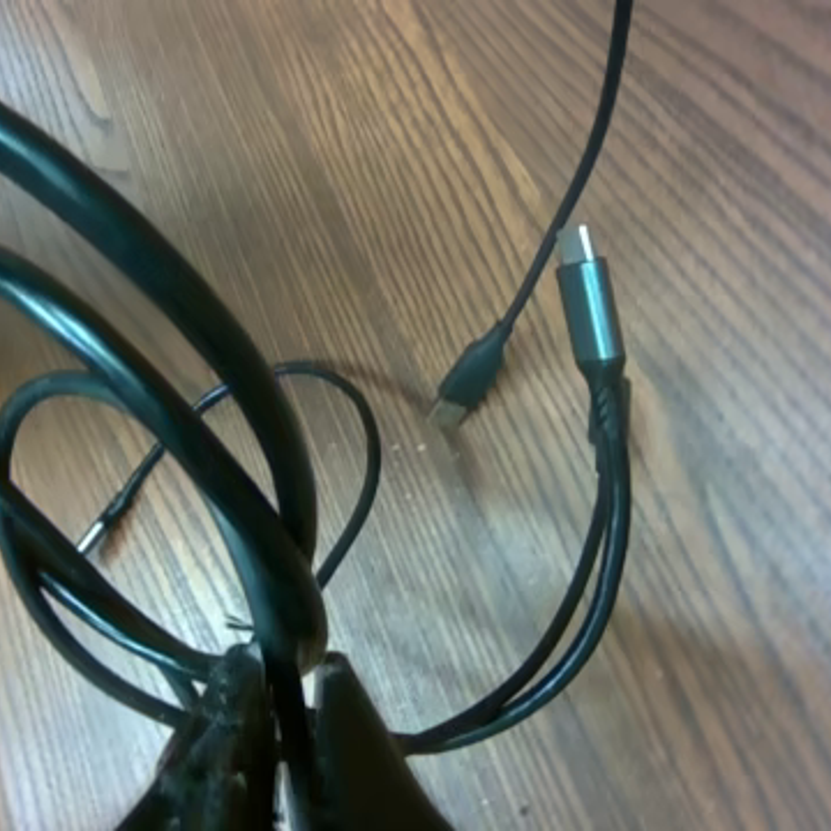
is it lined up with the small plug @ (467, 382) within 0.05 meters or not Nope
Would the hand remain short of the small plug @ (467, 382) following a 0.26 meters forward move along its axis? Nope
